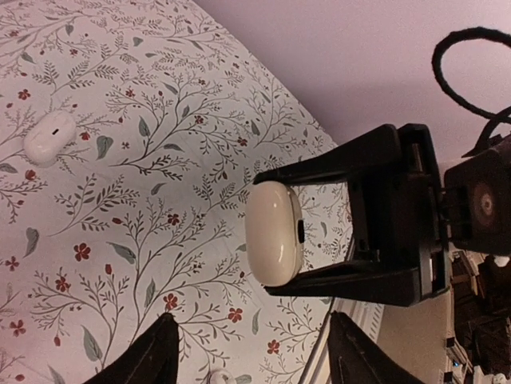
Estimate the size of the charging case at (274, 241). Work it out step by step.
Real size ≈ 5.0 cm
Edges: (274, 182), (274, 286)
Size in pixels = 286 − 182 = 104 px
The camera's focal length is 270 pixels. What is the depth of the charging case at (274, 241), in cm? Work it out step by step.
Depth = focal length × real size / size in pixels = 270 × 5.0 / 104 = 13.0 cm
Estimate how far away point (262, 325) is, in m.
0.28
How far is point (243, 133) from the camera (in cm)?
42.6
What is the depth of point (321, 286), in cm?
12.7
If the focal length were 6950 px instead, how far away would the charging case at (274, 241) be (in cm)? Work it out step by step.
Depth = focal length × real size / size in pixels = 6950 × 5.0 / 104 = 334.1 cm
